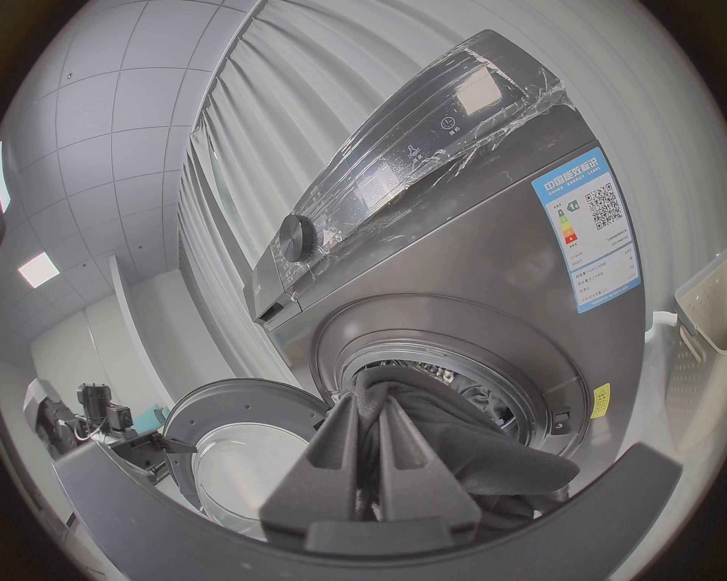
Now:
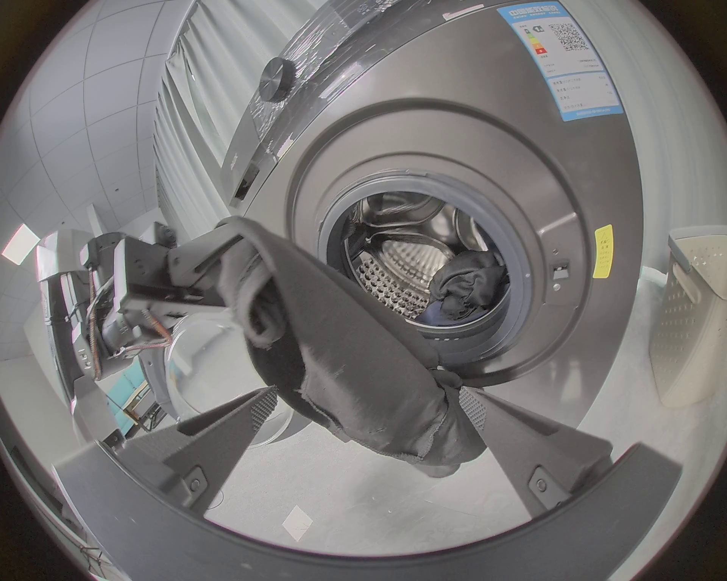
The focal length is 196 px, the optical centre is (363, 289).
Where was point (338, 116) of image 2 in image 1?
[359, 294]
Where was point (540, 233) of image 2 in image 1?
[545, 393]
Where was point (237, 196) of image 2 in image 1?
[262, 318]
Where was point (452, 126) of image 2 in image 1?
[467, 316]
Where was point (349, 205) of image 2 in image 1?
[371, 361]
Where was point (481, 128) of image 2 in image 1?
[495, 320]
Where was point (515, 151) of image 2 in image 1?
[525, 338]
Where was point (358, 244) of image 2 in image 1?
hidden
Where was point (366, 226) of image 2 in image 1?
hidden
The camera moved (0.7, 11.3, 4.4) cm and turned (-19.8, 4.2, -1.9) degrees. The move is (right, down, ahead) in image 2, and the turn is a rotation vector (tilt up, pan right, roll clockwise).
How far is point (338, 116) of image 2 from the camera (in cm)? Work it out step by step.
Same point in image 1: (359, 294)
Lens distortion: too large to triangulate
Estimated depth ≈ 16.7 cm
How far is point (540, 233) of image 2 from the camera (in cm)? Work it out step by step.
Same point in image 1: (545, 393)
Lens distortion: too large to triangulate
Estimated depth ≈ 14.7 cm
